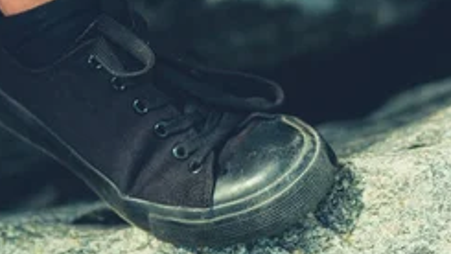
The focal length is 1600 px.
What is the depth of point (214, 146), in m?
0.926
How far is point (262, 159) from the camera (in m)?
0.911
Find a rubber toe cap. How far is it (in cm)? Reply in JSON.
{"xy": [264, 159], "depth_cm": 91.1}
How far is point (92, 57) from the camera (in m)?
0.939
